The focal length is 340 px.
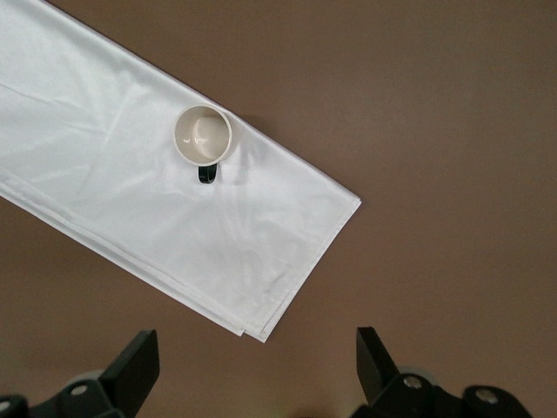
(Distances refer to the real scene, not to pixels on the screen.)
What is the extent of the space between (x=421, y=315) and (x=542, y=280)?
0.741 feet

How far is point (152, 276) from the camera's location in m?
0.644

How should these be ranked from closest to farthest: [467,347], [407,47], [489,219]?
[407,47] < [489,219] < [467,347]

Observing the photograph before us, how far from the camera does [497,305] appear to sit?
0.624m

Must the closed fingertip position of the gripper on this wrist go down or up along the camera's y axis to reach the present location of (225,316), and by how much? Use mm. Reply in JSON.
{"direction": "down", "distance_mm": 146}

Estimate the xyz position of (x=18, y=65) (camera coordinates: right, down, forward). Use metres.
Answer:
(-0.464, -0.256, 0.591)

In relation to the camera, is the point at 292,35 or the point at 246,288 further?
the point at 246,288

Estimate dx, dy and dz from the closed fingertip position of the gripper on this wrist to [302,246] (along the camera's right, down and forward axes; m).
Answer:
(0.051, 0.007, 0.459)

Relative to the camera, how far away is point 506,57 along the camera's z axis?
553 mm

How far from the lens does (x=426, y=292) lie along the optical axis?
0.627m

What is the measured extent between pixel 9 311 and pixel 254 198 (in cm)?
55.6

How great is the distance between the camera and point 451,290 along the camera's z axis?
624mm

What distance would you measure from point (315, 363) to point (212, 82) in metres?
0.564

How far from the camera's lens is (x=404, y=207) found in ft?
1.980

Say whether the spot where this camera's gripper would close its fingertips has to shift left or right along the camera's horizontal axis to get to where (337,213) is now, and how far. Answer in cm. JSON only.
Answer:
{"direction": "right", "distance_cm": 11.3}

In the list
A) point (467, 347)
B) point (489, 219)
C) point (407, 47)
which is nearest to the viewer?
point (407, 47)

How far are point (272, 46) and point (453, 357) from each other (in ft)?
2.187

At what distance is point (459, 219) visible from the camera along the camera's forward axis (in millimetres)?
602

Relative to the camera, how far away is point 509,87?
1.840ft

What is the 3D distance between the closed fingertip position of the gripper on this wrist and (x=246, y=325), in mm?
518

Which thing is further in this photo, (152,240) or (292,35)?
(152,240)

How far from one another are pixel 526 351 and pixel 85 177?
896 millimetres

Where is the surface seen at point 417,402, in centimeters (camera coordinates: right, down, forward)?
(3.9, 5.5, 9.5)

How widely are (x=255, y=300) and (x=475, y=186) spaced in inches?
17.71

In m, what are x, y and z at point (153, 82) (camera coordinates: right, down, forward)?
(-0.223, -0.225, 0.587)

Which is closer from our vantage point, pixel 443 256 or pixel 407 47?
pixel 407 47

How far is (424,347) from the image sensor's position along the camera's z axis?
25.43 inches
